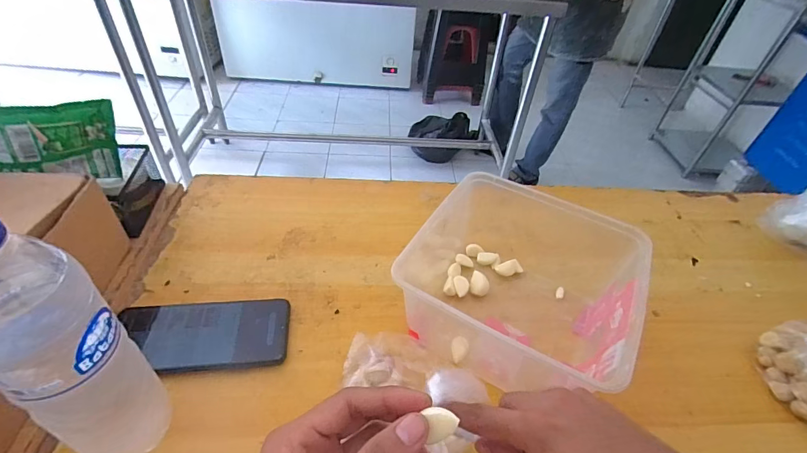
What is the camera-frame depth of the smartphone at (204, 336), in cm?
38.6
